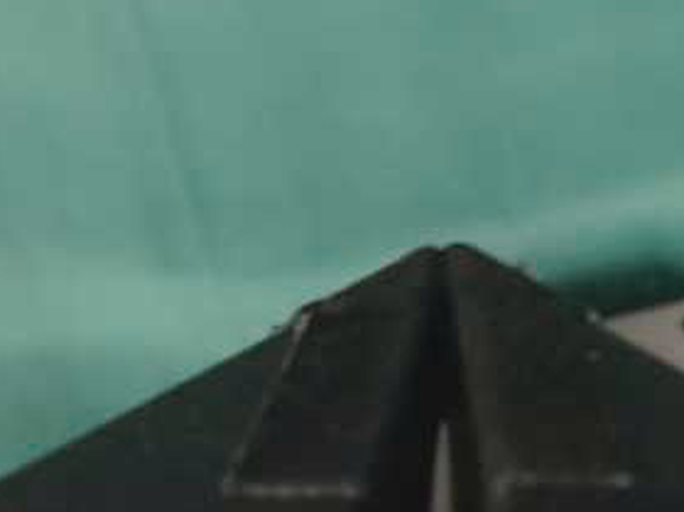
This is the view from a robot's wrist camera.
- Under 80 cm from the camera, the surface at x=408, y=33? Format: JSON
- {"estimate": true}
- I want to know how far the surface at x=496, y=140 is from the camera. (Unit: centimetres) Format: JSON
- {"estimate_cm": 45.8}
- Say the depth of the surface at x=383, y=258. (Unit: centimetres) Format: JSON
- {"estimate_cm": 47.1}
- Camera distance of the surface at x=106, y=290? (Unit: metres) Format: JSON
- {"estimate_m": 0.482}
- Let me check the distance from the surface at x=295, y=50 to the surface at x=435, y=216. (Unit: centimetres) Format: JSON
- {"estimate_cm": 6.3}
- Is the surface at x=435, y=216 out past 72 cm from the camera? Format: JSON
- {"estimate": false}
